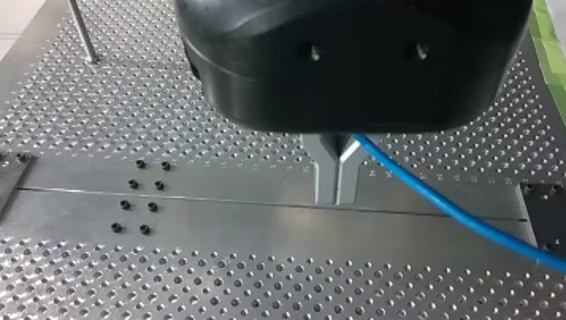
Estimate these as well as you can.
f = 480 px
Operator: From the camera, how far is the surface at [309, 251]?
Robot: 50 centimetres
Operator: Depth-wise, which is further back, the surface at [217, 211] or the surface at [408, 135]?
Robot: the surface at [408, 135]
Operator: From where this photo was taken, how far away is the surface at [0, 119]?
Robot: 64 centimetres
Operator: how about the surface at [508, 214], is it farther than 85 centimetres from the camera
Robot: no
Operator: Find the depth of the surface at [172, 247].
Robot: 51 centimetres
